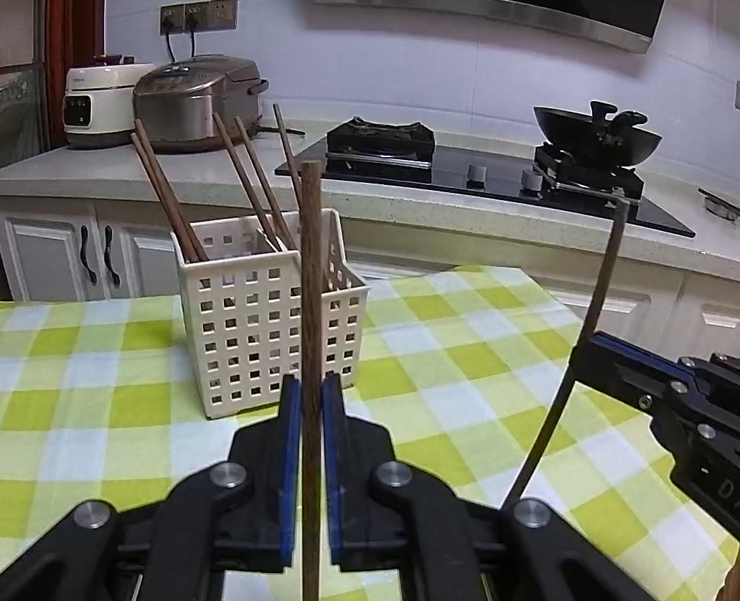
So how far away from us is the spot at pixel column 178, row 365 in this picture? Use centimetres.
Approx. 40.6 cm
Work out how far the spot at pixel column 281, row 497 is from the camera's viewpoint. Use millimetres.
Approx. 73 mm
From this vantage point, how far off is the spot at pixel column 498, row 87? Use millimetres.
Approx. 1064 mm
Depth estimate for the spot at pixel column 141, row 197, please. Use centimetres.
Approx. 68.5 cm
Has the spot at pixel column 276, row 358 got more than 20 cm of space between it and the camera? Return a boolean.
True
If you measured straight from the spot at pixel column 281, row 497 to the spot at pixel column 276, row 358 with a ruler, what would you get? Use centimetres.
Approx. 28.2 cm
